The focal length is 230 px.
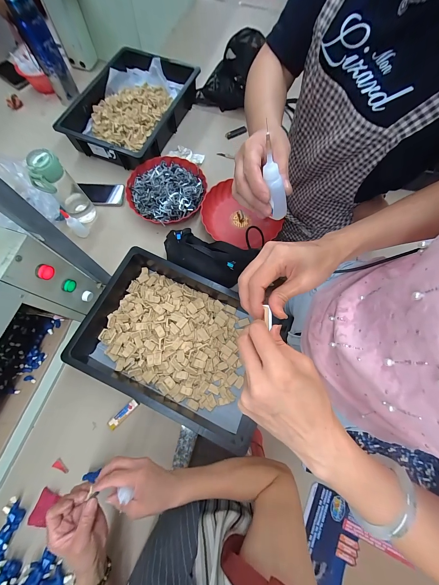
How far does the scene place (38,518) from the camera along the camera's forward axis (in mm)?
488

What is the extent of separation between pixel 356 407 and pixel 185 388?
1.212 feet

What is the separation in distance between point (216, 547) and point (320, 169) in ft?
2.245

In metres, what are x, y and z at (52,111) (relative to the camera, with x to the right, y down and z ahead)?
(-0.685, -0.740, 0.946)

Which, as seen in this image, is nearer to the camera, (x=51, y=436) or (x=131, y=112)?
(x=51, y=436)

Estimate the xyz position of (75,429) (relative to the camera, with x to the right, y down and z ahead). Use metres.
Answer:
(-0.345, 0.330, 0.556)

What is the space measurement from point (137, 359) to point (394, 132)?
649 millimetres

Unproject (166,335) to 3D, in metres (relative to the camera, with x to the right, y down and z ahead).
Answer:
(-0.130, 0.106, 0.570)

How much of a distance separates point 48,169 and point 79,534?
0.728 m

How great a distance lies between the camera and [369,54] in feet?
1.093

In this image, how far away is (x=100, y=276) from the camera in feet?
1.981

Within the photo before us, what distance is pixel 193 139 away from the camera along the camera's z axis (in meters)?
0.845

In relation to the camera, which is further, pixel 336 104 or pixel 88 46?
pixel 88 46

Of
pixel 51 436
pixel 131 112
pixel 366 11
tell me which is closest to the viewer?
pixel 366 11

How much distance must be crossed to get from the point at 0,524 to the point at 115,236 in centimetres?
72.2

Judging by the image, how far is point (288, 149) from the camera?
29.5 centimetres

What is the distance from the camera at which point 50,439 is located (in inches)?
21.50

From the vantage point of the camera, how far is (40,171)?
0.545 metres

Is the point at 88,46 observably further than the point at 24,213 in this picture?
Yes

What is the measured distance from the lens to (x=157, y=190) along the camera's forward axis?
69.8cm

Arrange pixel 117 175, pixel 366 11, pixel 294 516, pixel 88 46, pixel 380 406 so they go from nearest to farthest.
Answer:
pixel 380 406 < pixel 366 11 < pixel 294 516 < pixel 117 175 < pixel 88 46

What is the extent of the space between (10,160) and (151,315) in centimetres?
65.9

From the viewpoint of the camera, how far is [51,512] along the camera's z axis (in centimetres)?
37.3
